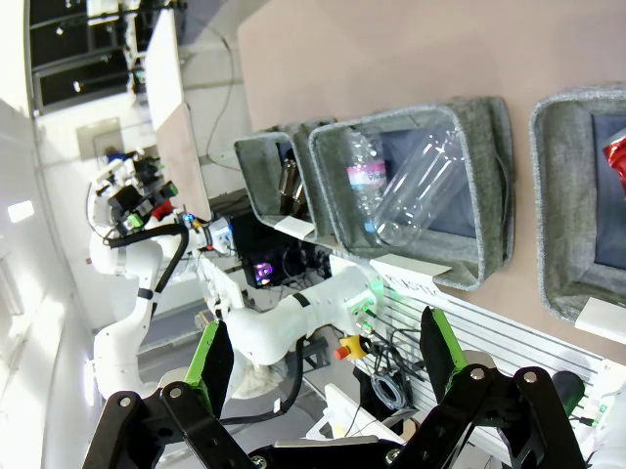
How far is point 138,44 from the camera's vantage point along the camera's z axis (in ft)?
11.37

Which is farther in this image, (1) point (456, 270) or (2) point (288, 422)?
(2) point (288, 422)

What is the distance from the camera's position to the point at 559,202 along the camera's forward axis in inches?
12.26

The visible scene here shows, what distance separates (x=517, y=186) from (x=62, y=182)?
551.3 cm

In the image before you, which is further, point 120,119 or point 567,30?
point 120,119

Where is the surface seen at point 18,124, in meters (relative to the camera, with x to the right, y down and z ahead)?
(-4.264, -1.698, 3.675)

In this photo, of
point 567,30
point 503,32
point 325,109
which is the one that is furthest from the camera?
point 325,109

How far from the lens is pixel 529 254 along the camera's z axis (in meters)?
0.40

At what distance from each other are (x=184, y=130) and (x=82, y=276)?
4.30 m

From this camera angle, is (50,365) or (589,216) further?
(50,365)

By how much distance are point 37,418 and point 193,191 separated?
332.3cm

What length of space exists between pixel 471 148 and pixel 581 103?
0.13 m

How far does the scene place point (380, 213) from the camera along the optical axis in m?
0.61

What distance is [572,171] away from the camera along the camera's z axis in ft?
0.97

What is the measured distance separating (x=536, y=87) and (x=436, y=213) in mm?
247

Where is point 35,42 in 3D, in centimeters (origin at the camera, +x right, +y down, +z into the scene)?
(-388.0, -279.2, 329.4)

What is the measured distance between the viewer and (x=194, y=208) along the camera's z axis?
2143 mm

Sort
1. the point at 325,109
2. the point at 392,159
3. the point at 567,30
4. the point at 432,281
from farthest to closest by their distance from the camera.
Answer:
the point at 325,109 > the point at 392,159 > the point at 432,281 > the point at 567,30

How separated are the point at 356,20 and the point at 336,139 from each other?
21.4cm

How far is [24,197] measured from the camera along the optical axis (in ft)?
12.42

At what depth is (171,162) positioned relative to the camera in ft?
7.73

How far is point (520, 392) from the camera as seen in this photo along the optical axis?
0.08 m

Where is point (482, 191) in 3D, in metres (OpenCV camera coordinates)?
(0.182, -0.054, 0.352)
